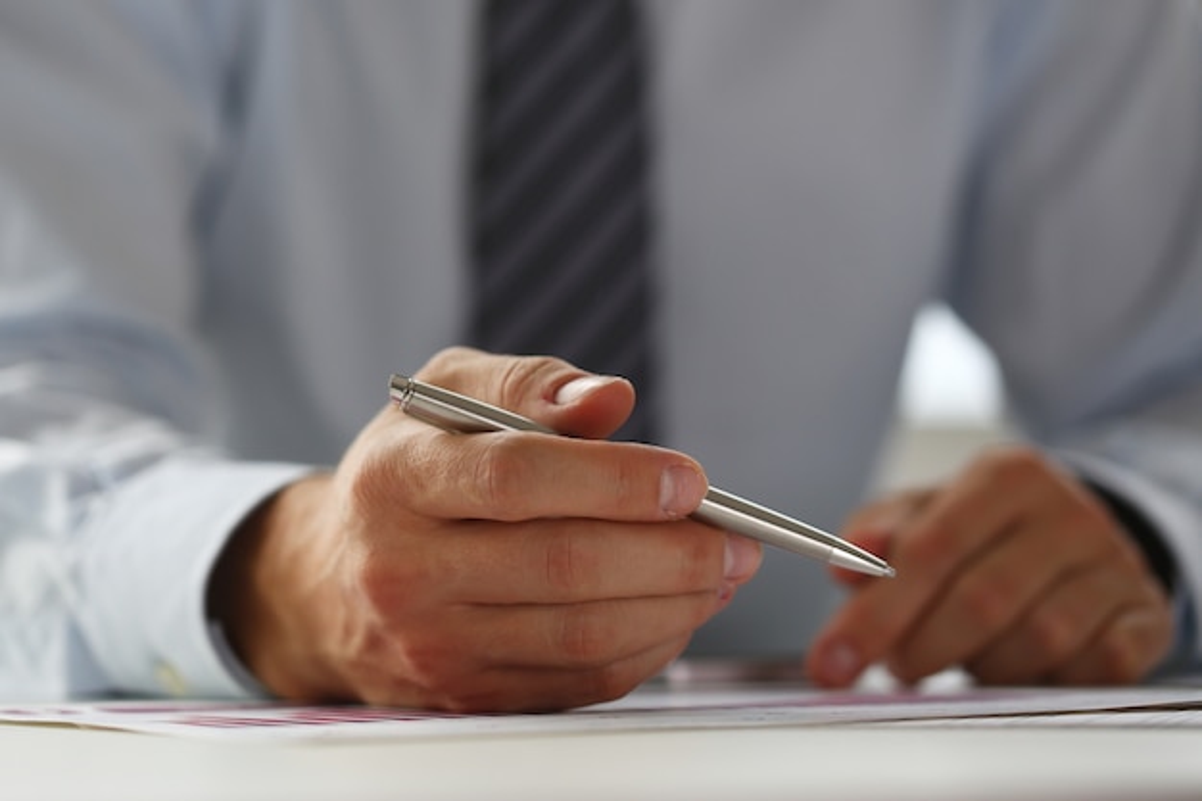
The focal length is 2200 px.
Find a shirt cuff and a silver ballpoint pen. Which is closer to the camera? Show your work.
Shirt cuff: pixel (169, 575), depth ≈ 61.6 cm
Silver ballpoint pen: pixel (707, 513), depth ≈ 51.1 cm
Depths: 51.1 < 61.6
Closer: silver ballpoint pen
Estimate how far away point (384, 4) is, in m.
0.89
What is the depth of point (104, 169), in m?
0.80
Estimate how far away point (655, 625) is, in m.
0.53
